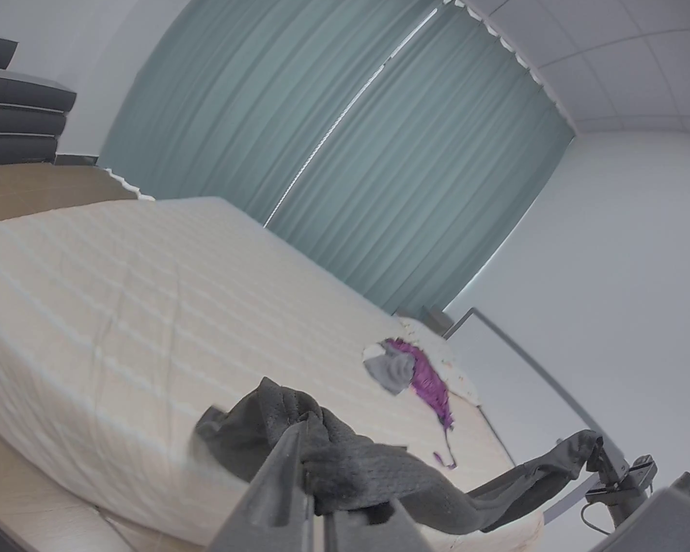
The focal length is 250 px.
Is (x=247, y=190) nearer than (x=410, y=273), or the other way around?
(x=247, y=190)

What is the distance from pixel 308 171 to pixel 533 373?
1946 mm

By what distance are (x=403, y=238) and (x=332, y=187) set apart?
67.9 centimetres

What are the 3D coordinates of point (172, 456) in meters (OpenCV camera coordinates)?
(-0.228, 0.240, 0.237)

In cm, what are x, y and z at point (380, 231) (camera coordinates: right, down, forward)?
(27.8, -34.9, 196.3)

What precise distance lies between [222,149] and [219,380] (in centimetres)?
181.4

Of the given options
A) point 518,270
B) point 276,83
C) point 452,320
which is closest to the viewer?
point 276,83

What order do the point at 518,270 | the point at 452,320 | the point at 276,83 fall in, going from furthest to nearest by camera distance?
1. the point at 452,320
2. the point at 518,270
3. the point at 276,83

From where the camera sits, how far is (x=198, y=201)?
1.15 metres

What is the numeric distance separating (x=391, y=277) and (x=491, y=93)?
177.9 centimetres

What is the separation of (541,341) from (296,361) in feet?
4.83

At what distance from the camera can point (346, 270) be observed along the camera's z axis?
203.6cm

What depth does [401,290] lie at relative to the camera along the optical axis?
7.041 feet

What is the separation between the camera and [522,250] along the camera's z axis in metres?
1.83

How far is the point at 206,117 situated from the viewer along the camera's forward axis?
154.5 cm

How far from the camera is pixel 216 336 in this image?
486mm

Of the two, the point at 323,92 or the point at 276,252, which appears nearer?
the point at 276,252

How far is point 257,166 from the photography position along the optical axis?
5.616ft

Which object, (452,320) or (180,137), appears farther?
(452,320)

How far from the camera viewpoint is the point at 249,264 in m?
0.92

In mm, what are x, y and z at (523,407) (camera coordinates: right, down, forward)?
(987, 684, 1104)

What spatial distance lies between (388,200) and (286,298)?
4.326ft

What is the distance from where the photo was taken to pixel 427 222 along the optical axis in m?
1.98
